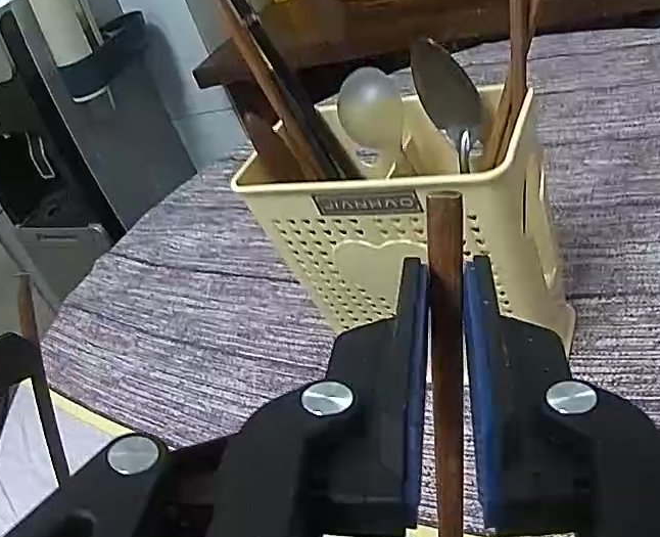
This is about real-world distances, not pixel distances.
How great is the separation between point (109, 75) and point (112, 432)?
70.4 centimetres

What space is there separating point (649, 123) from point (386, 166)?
10.12 inches

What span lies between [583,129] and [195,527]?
484mm

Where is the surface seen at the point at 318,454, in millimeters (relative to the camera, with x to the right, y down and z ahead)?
(-2, 25, 82)

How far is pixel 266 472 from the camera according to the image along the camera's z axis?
0.250ft

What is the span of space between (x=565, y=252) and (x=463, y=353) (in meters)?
0.295

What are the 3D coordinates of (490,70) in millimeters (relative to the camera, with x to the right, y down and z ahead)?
(167, -206, 617)

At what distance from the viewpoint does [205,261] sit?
0.557 m

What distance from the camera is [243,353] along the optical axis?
0.452 m

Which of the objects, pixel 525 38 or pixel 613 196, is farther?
pixel 613 196

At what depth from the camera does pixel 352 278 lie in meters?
0.320

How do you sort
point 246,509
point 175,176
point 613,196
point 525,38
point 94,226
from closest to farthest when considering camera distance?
point 246,509 < point 525,38 < point 613,196 < point 94,226 < point 175,176

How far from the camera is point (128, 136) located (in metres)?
1.116

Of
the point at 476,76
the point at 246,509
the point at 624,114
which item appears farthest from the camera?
the point at 476,76

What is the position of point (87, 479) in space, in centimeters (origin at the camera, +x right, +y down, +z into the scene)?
(-3.2, 2.9, 7.5)

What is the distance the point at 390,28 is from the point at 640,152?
510mm

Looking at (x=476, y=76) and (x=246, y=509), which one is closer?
(x=246, y=509)

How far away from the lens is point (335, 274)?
325 mm

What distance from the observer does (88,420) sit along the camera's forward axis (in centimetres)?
45.8

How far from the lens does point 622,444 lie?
0.239ft

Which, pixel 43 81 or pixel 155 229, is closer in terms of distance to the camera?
pixel 155 229

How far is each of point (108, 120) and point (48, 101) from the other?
135 millimetres

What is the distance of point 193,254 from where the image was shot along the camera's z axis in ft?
1.884
